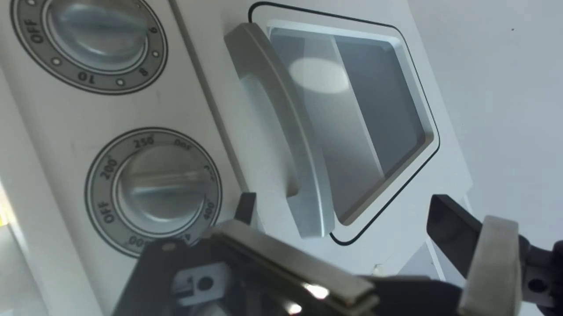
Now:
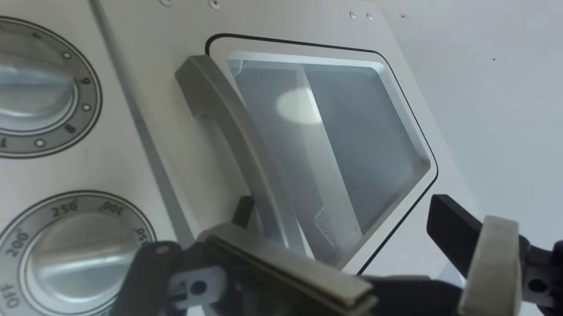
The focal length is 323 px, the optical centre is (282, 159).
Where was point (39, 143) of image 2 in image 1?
[120, 82]
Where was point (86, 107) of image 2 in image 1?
[155, 53]
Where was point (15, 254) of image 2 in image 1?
[107, 177]
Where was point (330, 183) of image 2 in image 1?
[360, 145]
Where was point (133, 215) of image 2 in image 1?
[200, 153]
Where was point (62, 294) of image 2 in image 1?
[149, 214]
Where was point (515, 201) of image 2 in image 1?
[529, 171]
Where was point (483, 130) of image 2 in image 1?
[498, 102]
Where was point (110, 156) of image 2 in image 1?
[177, 99]
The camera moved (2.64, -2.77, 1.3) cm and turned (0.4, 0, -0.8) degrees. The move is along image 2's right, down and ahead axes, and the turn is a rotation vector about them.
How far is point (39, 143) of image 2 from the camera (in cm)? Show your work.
Same point in image 1: (120, 82)
Lens distortion: small
With the camera's turn undone = (120, 82) rotated by (-0.4, 0, 0.8) degrees = (121, 82)
Disparity in x = 121 - 39 = 82 px
Pixels from centre = 121 - 282 = -161 px
Depth = (focal length * move right - pixels from centre * move ahead) / disparity = (323 * 2.64 - (-161) * 1.3) / 82 = (852.72 - (-209.3)) / 82 = 1062.02 / 82 = 13.0 cm
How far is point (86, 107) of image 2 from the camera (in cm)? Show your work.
Same point in image 1: (155, 53)
Lens distortion: small
With the camera's turn undone = (155, 53) rotated by (-0.4, 0, 0.8) degrees = (157, 54)
Disparity in x = 157 - 86 = 71 px
Pixels from centre = 157 - 282 = -125 px
Depth = (focal length * move right - pixels from centre * move ahead) / disparity = (323 * 2.64 - (-125) * 1.3) / 71 = (852.72 - (-162.5)) / 71 = 1015.22 / 71 = 14.3 cm
